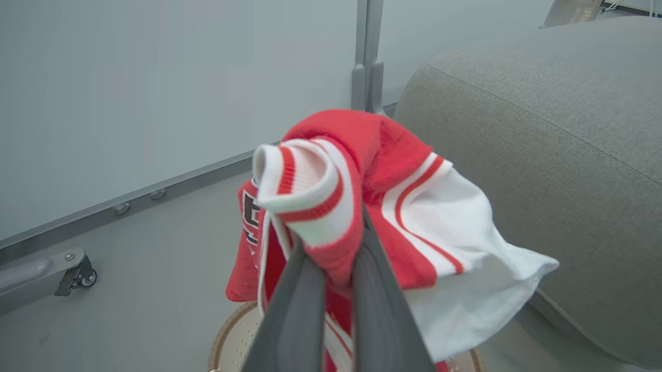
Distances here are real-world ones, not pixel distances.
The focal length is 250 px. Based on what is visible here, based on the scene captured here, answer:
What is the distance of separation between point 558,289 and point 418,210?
384mm

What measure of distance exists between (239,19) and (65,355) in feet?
2.238

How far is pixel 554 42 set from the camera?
0.440m

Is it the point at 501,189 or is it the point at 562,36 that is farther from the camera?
the point at 562,36

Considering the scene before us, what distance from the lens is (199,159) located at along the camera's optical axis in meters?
0.607

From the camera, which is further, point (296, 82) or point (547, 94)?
point (296, 82)

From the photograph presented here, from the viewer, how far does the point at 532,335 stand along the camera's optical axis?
1.373ft

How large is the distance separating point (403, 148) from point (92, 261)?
716 millimetres

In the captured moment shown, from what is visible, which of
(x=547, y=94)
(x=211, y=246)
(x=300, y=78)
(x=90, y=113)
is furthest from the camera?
(x=300, y=78)

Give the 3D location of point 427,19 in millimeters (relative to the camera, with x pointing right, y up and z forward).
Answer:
(274, 452, 708)

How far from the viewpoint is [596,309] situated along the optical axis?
301 millimetres

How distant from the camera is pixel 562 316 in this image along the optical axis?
0.347 metres

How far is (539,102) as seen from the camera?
13.18 inches

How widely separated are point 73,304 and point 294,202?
0.680 meters

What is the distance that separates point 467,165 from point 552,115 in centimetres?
12.6

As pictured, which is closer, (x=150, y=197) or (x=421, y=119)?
(x=421, y=119)

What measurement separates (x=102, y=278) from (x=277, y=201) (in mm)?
666

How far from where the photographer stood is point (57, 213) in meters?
0.501

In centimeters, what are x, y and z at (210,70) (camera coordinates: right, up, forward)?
(-24.3, 21.9, 50.3)

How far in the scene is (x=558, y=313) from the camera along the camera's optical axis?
0.354m

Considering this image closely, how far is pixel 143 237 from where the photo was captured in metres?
0.570

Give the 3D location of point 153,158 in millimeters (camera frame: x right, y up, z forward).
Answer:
(-389, 44, 546)

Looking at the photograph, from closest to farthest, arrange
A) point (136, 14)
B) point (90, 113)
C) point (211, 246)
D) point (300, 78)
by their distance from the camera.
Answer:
point (136, 14)
point (90, 113)
point (211, 246)
point (300, 78)
